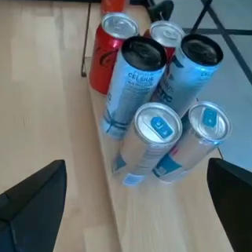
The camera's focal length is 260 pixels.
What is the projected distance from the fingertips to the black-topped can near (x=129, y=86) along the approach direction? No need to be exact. Close to 8 inches.
